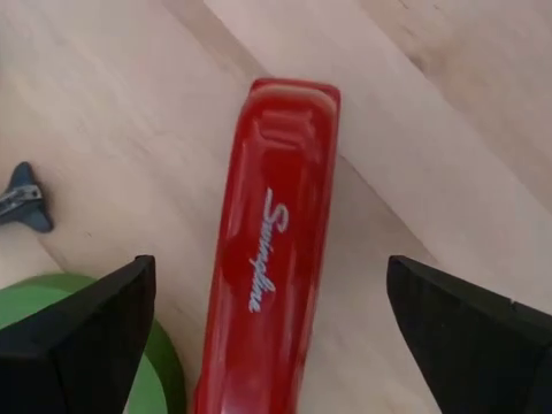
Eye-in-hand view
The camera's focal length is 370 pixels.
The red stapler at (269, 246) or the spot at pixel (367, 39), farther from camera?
the spot at pixel (367, 39)
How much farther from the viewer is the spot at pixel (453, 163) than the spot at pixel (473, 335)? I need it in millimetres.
87 mm
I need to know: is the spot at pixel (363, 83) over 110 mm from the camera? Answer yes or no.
yes
